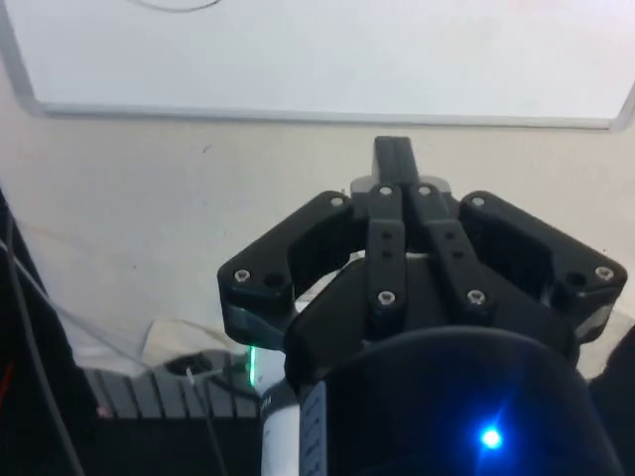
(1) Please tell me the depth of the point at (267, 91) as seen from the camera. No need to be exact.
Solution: The range from the camera to the point at (267, 91) is 57 cm.
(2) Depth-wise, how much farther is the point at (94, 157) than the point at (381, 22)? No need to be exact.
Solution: Compared with the point at (381, 22), the point at (94, 157) is farther from the lens by 11 cm.
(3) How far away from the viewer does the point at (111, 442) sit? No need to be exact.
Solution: The estimated depth of the point at (111, 442) from the camera is 100 cm.
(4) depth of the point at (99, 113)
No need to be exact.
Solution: The z-distance from the camera to the point at (99, 113) is 58 cm.
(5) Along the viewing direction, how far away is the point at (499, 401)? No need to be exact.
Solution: The image puts the point at (499, 401) at a depth of 10 cm.
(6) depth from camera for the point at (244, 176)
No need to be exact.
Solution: The distance from the camera to the point at (244, 176) is 65 cm.
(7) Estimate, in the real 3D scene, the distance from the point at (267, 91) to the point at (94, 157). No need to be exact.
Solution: Going straight from the point at (267, 91) to the point at (94, 157) covers 20 cm.
